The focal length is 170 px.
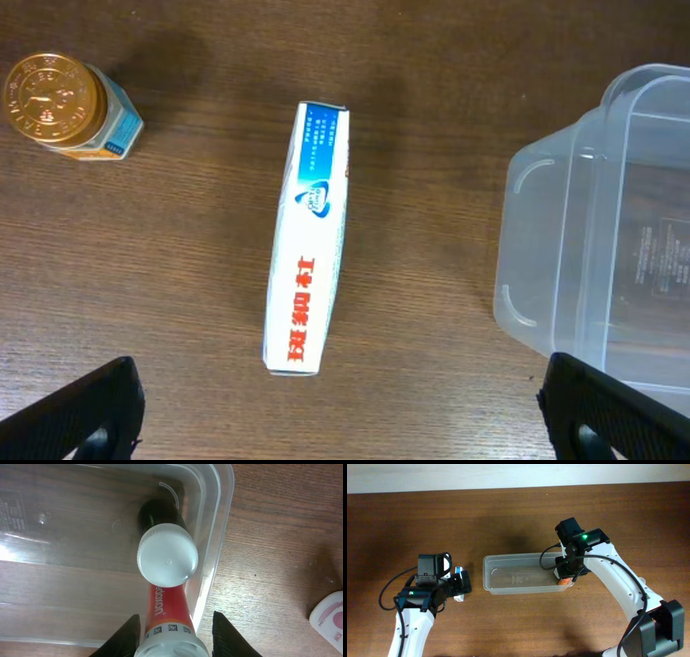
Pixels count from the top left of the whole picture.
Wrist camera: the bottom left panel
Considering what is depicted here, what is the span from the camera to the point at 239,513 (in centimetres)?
19.0

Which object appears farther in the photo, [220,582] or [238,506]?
[220,582]

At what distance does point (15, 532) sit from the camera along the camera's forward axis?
19.2 cm

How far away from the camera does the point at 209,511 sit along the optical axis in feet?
0.618

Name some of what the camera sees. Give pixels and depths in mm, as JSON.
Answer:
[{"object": "white cap", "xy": [167, 558], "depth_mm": 80}]

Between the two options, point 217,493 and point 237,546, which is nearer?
point 217,493

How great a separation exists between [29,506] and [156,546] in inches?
7.20

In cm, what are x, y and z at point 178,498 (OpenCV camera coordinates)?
(0.9, -6.4, 18.3)

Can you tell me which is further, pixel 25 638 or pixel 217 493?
pixel 25 638

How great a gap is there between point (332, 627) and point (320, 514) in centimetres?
13.8

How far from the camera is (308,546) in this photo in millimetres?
205

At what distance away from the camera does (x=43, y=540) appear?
0.642 ft

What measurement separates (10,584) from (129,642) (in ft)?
0.754

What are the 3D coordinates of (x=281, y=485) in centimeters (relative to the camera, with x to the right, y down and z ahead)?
(11.7, -7.8, 18.0)

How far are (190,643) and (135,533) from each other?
5.79 inches

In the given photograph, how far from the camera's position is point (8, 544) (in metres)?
0.196

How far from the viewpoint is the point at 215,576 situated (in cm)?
21.8

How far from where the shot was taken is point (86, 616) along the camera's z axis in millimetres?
236
